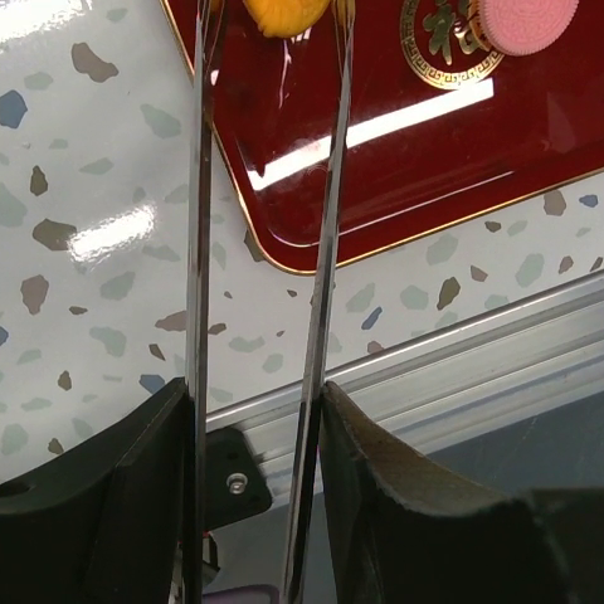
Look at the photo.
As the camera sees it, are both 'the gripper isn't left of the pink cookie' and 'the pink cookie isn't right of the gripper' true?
no
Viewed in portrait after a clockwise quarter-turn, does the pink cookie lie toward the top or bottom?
bottom
